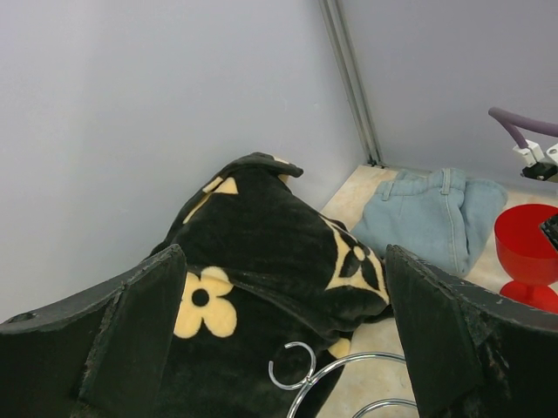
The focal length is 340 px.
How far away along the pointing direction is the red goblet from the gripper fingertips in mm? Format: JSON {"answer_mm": 130}
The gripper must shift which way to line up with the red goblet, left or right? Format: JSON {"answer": "right"}
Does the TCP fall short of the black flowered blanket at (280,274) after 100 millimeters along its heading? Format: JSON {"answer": true}
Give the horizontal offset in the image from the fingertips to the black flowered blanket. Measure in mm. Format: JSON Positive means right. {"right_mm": -7}
